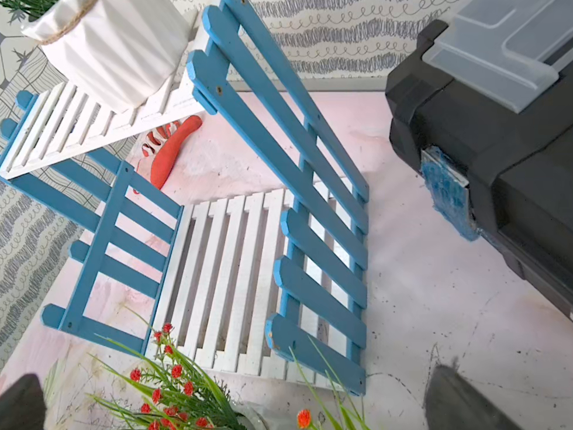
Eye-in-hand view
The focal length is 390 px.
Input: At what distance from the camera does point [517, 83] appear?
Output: The depth is 24 cm.
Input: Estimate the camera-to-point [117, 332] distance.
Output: The camera is 48 cm from point [117, 332].
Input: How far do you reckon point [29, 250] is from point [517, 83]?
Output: Looks like 82 cm.
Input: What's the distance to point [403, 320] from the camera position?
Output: The camera is 40 cm from point [403, 320].
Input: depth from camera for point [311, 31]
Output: The camera is 54 cm from point [311, 31].
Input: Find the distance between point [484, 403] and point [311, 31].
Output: It comes to 53 cm.
